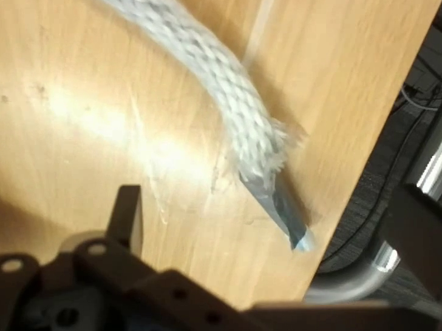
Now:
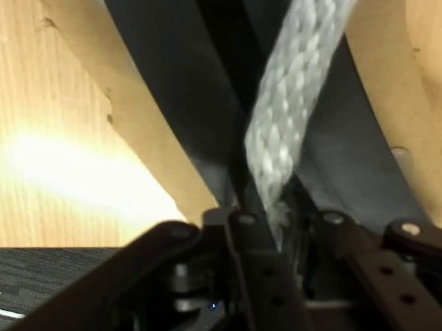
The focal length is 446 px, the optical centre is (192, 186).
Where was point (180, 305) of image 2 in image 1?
on the gripper
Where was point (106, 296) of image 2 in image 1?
on the gripper
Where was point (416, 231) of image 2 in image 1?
on the gripper
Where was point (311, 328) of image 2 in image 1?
on the gripper
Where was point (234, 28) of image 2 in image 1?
out of view
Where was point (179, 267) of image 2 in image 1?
on the gripper
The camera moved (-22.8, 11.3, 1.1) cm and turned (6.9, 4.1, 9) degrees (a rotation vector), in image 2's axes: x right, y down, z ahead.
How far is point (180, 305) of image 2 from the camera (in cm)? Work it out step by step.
Match in image 1: it moves with the camera, so can't triangulate
Depth by eye ≈ 12.3 cm
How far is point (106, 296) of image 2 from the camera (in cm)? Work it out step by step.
Match in image 1: it moves with the camera, so can't triangulate
Depth by eye ≈ 9.5 cm
